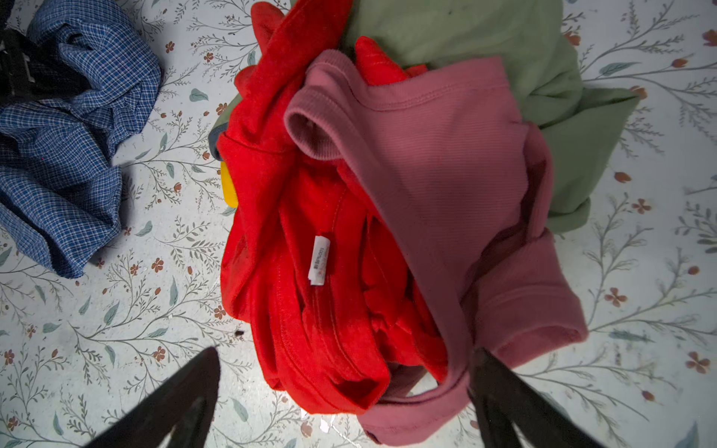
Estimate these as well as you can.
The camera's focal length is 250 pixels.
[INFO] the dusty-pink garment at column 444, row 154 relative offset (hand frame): right by 2.3 inches, up by 2.1 inches and forward by 3.3 inches
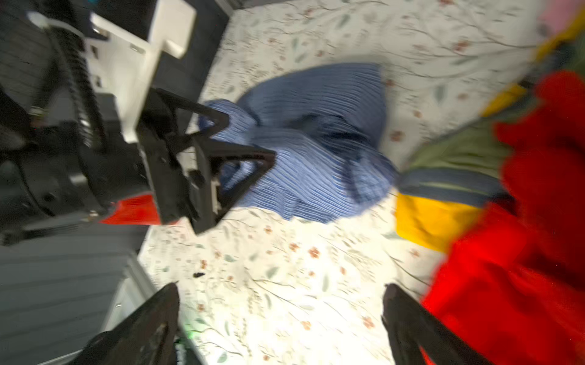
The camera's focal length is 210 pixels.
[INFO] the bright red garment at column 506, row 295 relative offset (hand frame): right by 6.7 inches, down by 2.2 inches and forward by 1.5 inches
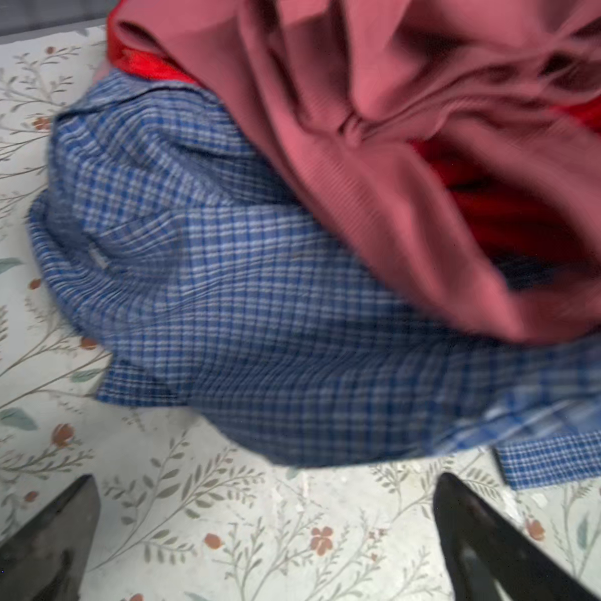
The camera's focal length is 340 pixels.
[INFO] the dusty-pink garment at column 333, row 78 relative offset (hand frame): right by 1.2 inches, up by 4.0 inches and forward by 4.1 inches
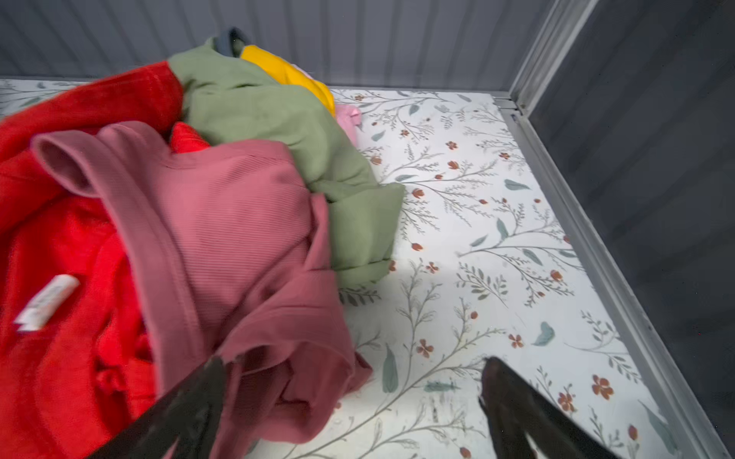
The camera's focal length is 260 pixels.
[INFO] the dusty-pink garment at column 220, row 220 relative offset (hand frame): left by 3.2 inches, up by 0.7 inches and forward by 3.3 inches
